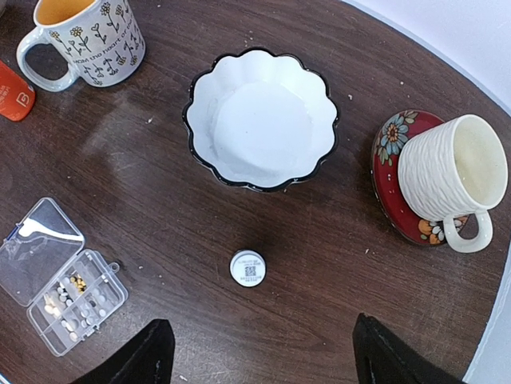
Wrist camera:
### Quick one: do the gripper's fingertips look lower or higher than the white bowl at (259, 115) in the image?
lower

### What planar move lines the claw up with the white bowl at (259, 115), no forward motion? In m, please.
0.002 m to the left, then 0.049 m up

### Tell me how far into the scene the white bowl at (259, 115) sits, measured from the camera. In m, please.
~0.266 m

